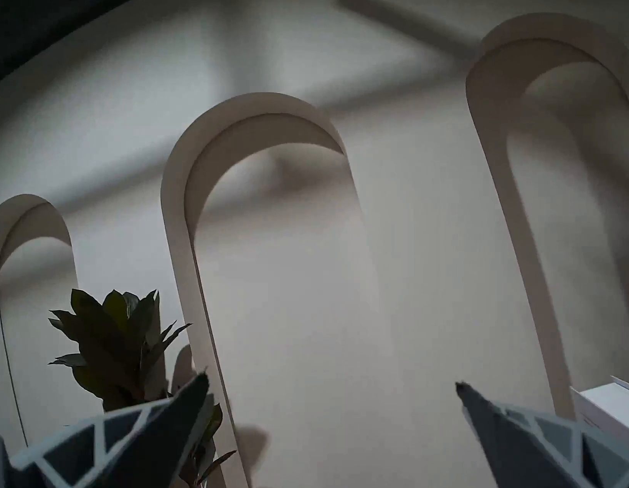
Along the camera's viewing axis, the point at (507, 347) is 1232 mm out.
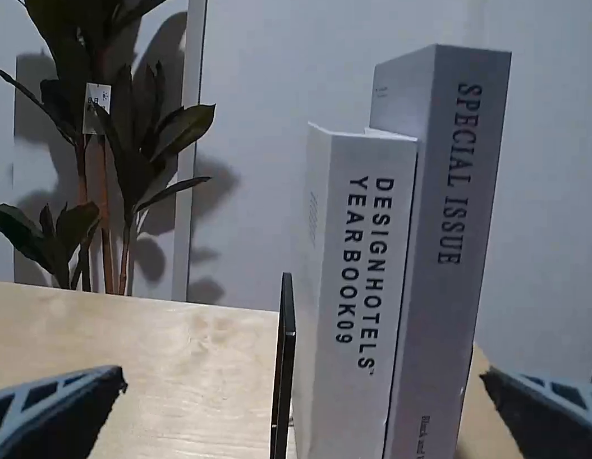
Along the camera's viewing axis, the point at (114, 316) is 661 mm out.
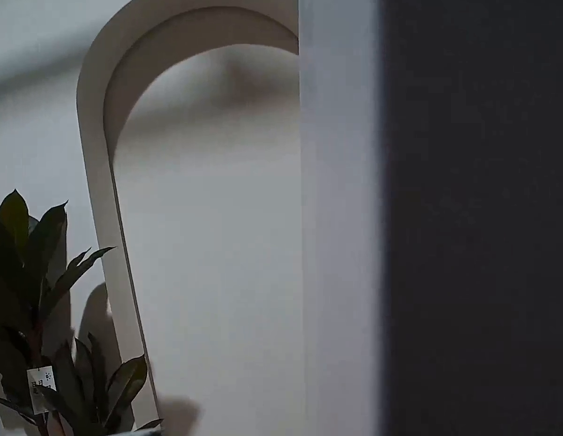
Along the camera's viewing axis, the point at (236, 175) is 1628 mm out.
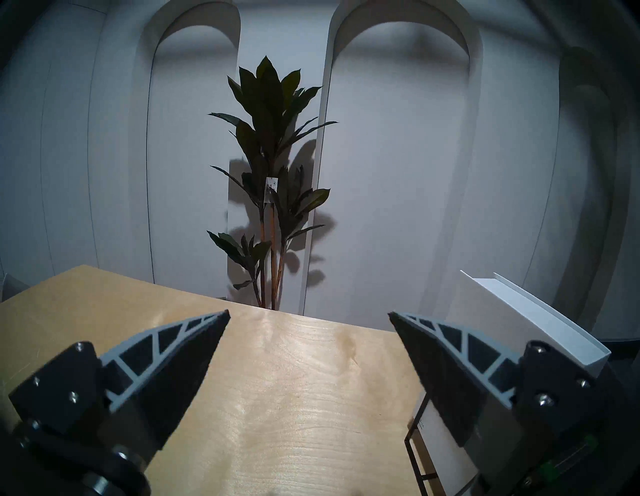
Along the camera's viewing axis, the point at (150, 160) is 1641 mm out.
